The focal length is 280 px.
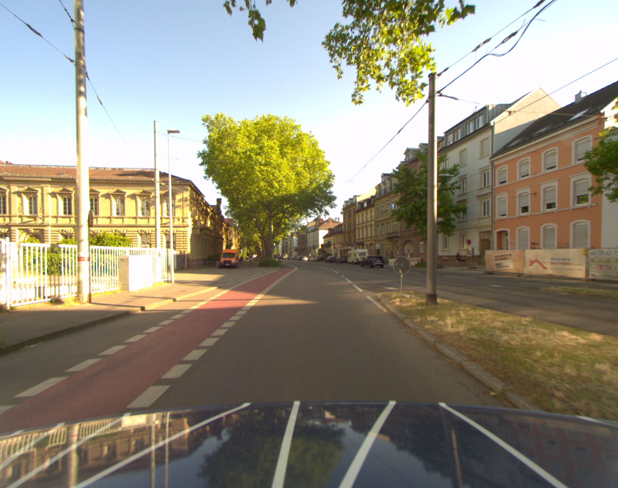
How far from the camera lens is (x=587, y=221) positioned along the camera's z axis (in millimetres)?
22522

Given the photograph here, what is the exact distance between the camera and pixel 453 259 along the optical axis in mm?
36653

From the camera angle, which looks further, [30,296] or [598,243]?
[598,243]

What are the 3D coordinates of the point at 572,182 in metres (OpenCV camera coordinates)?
(20.76, -4.80, 23.63)

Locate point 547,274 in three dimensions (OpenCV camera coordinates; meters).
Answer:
(15.52, 2.09, 19.14)

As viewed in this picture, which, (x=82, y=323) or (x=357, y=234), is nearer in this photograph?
(x=82, y=323)

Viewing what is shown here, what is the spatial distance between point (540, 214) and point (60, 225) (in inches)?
1896

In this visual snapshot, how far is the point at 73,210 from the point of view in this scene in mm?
30585

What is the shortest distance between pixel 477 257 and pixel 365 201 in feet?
116

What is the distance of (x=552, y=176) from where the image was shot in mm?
25225

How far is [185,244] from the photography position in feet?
107

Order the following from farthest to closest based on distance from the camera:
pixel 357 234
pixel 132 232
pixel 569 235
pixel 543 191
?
1. pixel 357 234
2. pixel 132 232
3. pixel 543 191
4. pixel 569 235

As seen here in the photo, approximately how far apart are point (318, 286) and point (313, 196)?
111ft

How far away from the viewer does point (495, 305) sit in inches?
378

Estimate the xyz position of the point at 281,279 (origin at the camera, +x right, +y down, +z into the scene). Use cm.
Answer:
(-202, 255, 1961)

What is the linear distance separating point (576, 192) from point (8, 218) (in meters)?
54.0

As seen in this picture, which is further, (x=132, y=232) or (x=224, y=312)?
(x=132, y=232)

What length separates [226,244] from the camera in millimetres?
72409

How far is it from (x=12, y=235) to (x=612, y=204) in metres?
51.6

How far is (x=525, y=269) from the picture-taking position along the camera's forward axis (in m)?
20.5

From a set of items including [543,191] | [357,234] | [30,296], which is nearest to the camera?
[30,296]

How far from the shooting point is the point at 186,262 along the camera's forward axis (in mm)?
31778

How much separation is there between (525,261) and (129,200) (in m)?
38.4
